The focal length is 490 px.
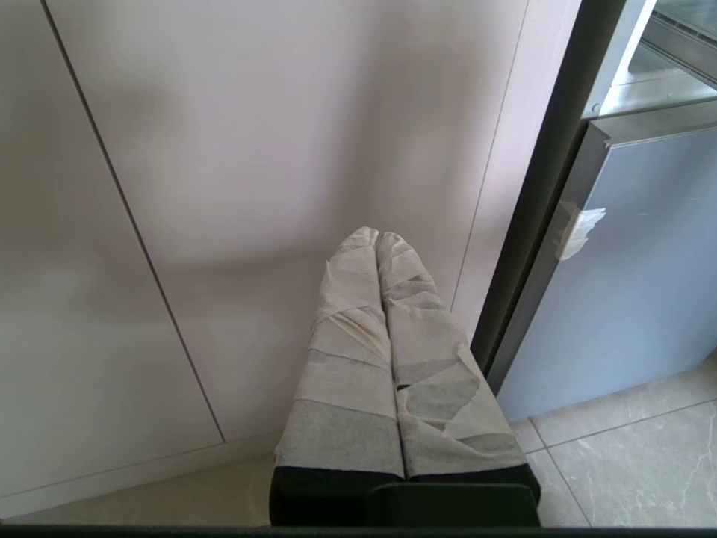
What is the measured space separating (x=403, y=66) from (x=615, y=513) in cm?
106.1

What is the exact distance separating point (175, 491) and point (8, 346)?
0.592 meters

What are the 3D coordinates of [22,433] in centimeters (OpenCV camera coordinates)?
(-55.1, 26.8, 76.5)

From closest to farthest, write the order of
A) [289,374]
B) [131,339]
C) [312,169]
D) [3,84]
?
[3,84] < [312,169] < [131,339] < [289,374]

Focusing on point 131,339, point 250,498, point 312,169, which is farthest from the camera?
point 250,498

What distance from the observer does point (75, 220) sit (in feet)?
1.715

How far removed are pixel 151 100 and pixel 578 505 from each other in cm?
114.8

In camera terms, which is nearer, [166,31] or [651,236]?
[166,31]

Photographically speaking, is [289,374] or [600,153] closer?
[600,153]

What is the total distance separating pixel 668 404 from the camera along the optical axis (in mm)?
1260

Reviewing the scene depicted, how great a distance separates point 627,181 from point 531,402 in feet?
2.046

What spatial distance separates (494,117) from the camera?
0.616 metres

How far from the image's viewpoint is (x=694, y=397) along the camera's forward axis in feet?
4.184

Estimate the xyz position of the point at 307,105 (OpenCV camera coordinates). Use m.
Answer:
(-0.056, -0.175, 0.523)

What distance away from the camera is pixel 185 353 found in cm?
75.4

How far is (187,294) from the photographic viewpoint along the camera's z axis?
0.662 metres

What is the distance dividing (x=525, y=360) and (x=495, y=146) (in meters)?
0.472

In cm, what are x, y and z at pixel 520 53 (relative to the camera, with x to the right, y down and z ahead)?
(18.0, -24.2, 56.2)

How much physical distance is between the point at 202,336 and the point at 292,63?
43.2 cm

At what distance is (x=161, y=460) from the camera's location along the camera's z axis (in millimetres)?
987

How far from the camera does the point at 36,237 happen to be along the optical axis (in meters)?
0.523

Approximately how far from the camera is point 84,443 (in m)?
0.849

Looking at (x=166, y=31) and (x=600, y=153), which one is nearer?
(x=166, y=31)
